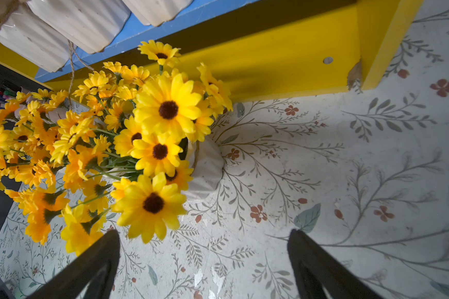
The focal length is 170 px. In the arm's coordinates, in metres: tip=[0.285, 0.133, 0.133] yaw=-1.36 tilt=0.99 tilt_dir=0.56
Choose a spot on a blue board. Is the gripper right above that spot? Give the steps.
Blue board: at (213, 3)
Spot straight below the gripper: (258, 234)
Error right in the image ≈ 0.015 m (measured parallel to the ground, though from here the point appears left of the landing spot)
Error up in the image ≈ 0.156 m
Image right, in the arm's axes = (cos(yaw), sin(yaw)) = (cos(-1.36), sin(-1.36)) = (0.209, -0.978)
Image up, in the arm's axes = (-sin(yaw), cos(yaw)) = (0.978, 0.209)
Move = error right × image right + error up × image up = 0.015 × (0.209, -0.978) + 0.156 × (0.978, 0.209) = (0.156, 0.018) m
Goal = tip + move = (0.285, 0.133) + (0.156, 0.018) = (0.441, 0.151) m
Length of the move = √(0.156² + 0.018²) = 0.157 m
Lined up (within 0.02 m)? 0.157 ≥ 0.02, so no
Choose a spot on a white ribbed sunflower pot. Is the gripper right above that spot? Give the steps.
White ribbed sunflower pot: at (24, 34)
Spot straight below the gripper: (258, 234)
Error right in the image ≈ -0.227 m
Error up in the image ≈ 0.213 m
Image right, in the arm's axes = (cos(yaw), sin(yaw)) = (cos(-1.36), sin(-1.36)) = (0.209, -0.978)
Image up, in the arm's axes = (-sin(yaw), cos(yaw)) = (0.978, 0.209)
Move = error right × image right + error up × image up = -0.227 × (0.209, -0.978) + 0.213 × (0.978, 0.209) = (0.161, 0.267) m
Goal = tip + move = (0.285, 0.133) + (0.161, 0.267) = (0.446, 0.400) m
Length of the move = √(0.161² + 0.267²) = 0.312 m
Lined up (within 0.02 m)? 0.312 ≥ 0.02, so no
